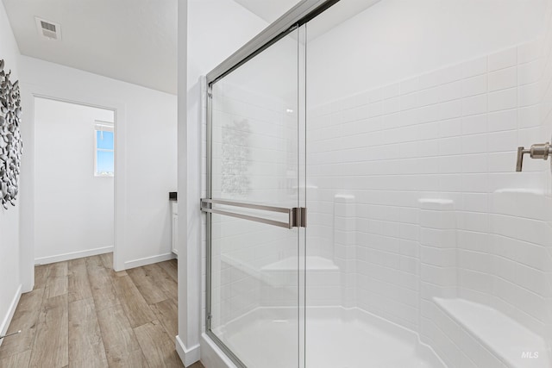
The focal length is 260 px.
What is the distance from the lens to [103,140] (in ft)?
12.6

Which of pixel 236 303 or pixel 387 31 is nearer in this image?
pixel 236 303

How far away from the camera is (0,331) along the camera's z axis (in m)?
1.71

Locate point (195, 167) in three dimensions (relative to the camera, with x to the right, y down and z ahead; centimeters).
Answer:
(-49, -10, 157)

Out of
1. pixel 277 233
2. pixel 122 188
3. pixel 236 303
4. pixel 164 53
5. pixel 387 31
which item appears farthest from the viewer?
pixel 122 188

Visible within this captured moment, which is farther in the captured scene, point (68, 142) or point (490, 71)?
point (68, 142)

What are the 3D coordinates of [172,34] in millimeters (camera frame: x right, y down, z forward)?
(-875, -1274, 2189)

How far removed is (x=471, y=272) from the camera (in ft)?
4.52

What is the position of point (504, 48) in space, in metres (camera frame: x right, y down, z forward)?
(1.14, -0.68, 1.29)

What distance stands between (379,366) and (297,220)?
3.67ft

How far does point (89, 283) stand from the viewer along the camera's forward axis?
2.74 m

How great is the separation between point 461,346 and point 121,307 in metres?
2.47

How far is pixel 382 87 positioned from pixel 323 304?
64.3 inches

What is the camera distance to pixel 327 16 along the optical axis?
200cm

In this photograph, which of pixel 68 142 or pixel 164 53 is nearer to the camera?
pixel 164 53

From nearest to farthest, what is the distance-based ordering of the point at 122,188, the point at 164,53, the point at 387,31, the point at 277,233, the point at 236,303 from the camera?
1. the point at 277,233
2. the point at 236,303
3. the point at 387,31
4. the point at 164,53
5. the point at 122,188

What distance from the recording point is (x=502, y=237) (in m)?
1.26

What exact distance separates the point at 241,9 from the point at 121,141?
2.16 metres

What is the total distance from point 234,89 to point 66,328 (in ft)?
6.98

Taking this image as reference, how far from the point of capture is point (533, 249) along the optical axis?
1136 millimetres

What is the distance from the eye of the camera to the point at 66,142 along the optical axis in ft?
11.6

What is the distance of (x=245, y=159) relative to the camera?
1.37m

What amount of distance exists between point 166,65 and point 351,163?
2.18m
